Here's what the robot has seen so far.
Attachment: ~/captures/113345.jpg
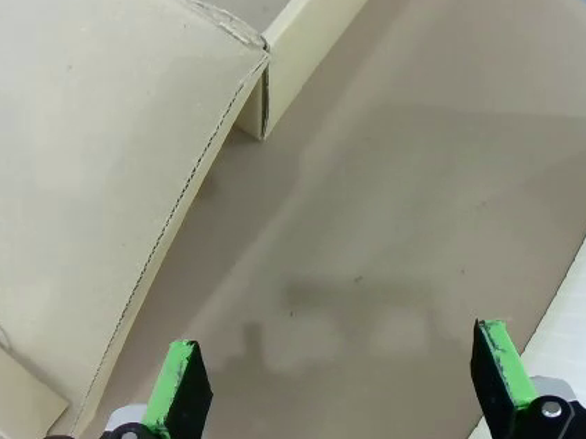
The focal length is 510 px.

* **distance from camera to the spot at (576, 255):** 23.4 cm
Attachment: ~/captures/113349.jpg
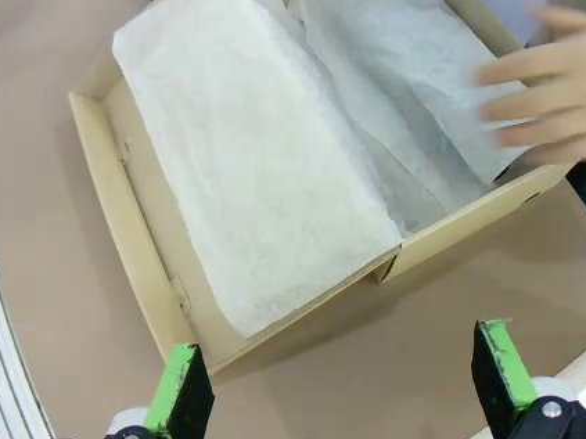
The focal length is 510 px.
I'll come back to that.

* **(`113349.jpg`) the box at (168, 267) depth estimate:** 49.7 cm
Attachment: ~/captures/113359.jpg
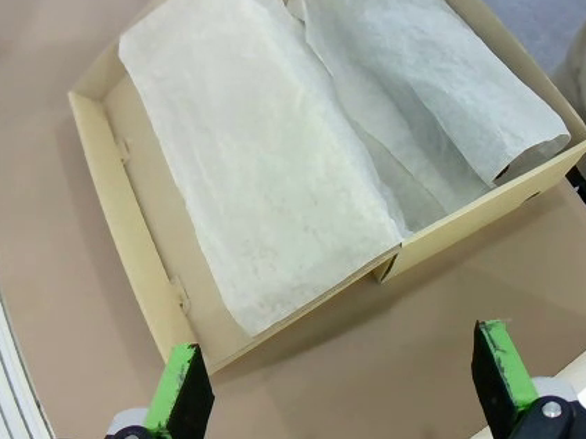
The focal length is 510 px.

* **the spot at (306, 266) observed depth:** 41.8 cm
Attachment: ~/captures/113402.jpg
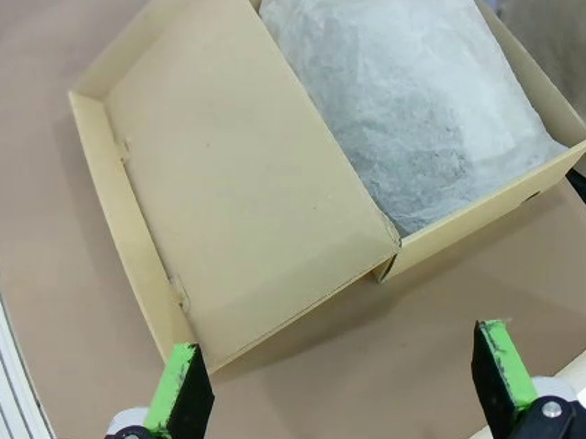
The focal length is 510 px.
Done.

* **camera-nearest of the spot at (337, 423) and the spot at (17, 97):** the spot at (337, 423)
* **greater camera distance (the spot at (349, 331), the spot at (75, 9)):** the spot at (75, 9)
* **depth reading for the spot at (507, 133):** 41.8 cm
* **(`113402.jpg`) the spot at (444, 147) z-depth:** 43.7 cm
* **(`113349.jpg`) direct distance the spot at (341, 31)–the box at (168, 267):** 31.0 cm
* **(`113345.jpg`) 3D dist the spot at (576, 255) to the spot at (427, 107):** 11.2 cm
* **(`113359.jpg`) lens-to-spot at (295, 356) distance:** 45.6 cm
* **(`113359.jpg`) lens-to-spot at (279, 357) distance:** 45.8 cm
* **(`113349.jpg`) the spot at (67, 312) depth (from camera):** 51.3 cm
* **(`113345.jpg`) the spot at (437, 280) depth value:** 24.4 cm
